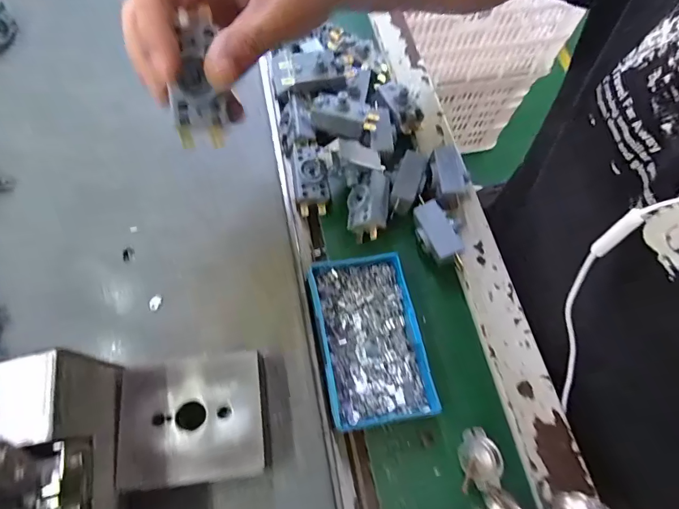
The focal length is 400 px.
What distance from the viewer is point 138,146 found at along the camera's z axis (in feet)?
1.085

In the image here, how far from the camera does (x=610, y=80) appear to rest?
0.798ft

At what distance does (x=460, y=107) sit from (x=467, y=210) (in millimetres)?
814

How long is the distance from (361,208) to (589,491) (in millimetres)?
244

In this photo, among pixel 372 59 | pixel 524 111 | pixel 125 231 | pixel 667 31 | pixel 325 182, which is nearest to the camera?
pixel 667 31

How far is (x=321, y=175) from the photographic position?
0.330 meters

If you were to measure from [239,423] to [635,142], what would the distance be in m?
0.270

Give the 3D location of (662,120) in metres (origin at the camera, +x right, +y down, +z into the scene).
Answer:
(0.162, -0.068, 0.211)

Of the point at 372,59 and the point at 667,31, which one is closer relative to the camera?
the point at 667,31

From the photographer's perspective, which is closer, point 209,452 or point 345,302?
point 209,452

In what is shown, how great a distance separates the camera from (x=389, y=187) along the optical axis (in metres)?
0.331

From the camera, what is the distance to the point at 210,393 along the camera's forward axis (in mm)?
228

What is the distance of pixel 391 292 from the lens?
305 millimetres

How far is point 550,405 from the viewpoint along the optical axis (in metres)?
0.289

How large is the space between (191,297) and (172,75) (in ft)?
0.496

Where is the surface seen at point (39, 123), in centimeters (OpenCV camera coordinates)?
(-26.2, -11.5, 33.1)

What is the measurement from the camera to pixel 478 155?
3.988ft

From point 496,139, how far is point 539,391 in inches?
41.24

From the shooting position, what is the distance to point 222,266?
0.284 m

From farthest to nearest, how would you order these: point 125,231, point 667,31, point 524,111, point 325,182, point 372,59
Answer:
1. point 524,111
2. point 372,59
3. point 325,182
4. point 125,231
5. point 667,31

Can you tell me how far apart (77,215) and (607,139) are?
0.370 meters

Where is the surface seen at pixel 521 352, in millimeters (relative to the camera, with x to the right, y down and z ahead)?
(134, 73, 303)

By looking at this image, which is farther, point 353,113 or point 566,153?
point 353,113
